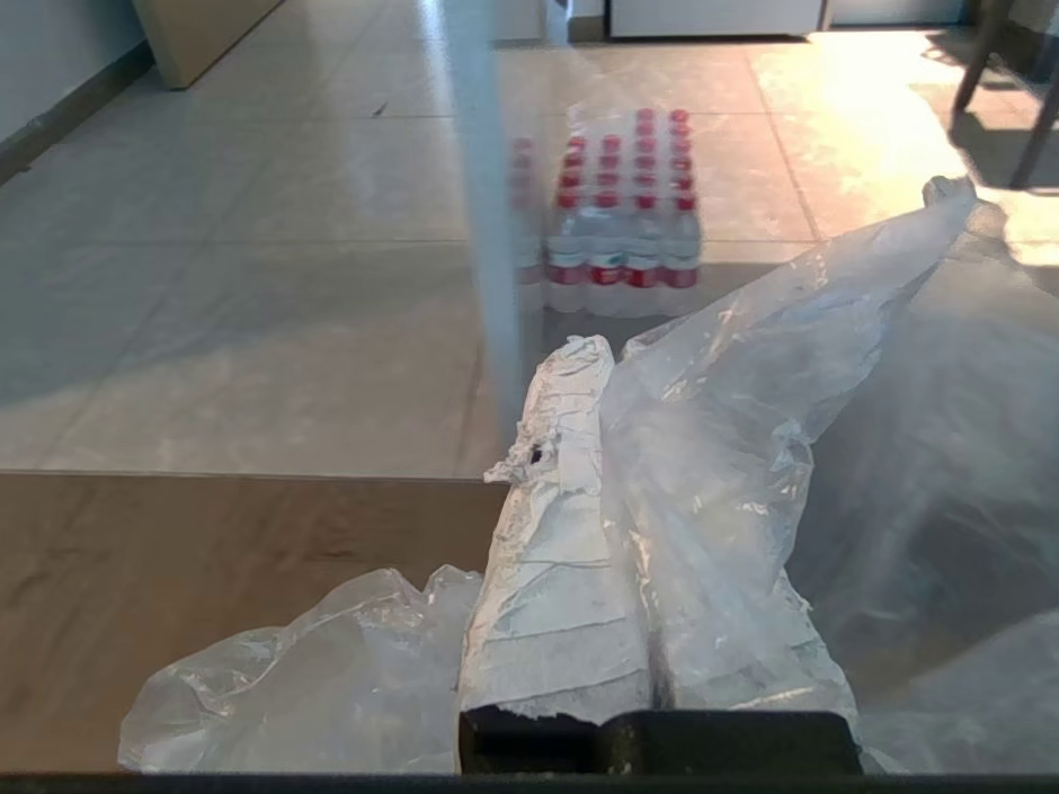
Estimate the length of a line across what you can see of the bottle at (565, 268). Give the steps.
True size ~ 20.2 cm
Edge pixels: (565, 312), (567, 191)
Apparent size = sqrt((567 - 565)**2 + (312 - 191)**2) = 121 px
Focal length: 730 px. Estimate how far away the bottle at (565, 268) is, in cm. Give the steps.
Distance = focal length * true size / apparent size = 730 * 20.2 / 121 = 121.9 cm
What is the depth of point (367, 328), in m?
1.25
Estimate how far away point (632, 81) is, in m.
2.02
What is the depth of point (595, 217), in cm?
114.7
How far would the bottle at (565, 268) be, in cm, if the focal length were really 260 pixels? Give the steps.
Distance = focal length * true size / apparent size = 260 * 20.2 / 121 = 43.4 cm
